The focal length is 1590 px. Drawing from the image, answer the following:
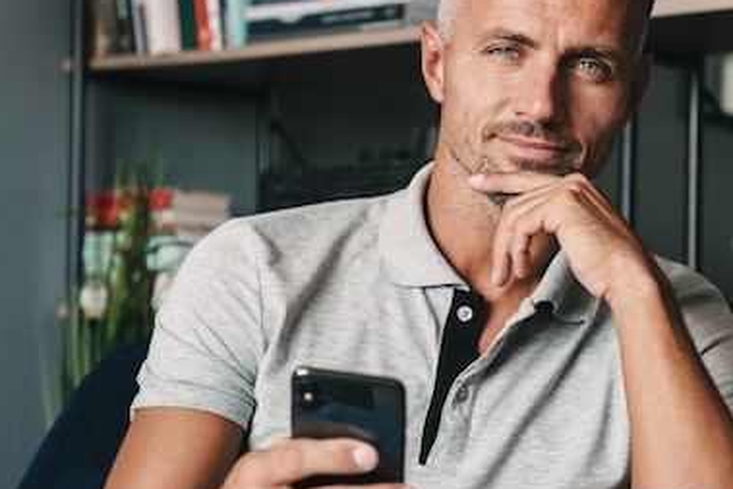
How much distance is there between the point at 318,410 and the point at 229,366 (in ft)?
1.28

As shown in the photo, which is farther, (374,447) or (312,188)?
(312,188)

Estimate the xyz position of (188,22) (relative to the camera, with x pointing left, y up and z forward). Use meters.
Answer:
(0.34, 0.42, 3.05)

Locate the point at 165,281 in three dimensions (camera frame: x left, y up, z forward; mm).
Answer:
(371, -68, 2940)

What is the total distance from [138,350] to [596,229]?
572 mm

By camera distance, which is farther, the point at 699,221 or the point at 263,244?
the point at 699,221

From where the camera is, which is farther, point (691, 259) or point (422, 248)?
point (691, 259)

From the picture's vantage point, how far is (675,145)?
4146 millimetres

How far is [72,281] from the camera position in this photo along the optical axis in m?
3.04

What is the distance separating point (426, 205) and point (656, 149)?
8.02 ft

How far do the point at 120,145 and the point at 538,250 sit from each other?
1714mm

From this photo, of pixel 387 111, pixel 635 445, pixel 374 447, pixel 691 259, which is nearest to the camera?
pixel 374 447

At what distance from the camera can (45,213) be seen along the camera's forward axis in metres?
3.09

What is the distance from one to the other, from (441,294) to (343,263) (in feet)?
0.35

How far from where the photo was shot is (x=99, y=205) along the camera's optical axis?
10.1 feet

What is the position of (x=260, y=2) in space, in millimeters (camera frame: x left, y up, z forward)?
(197, 448, 2964)

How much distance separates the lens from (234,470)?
1.15 meters

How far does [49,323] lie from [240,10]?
70 centimetres

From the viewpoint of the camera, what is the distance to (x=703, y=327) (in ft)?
5.39

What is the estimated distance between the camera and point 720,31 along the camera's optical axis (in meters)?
2.62

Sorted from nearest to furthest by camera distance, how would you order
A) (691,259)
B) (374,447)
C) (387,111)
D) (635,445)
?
1. (374,447)
2. (635,445)
3. (691,259)
4. (387,111)

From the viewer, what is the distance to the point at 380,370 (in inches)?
61.5

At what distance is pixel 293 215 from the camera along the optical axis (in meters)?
1.69
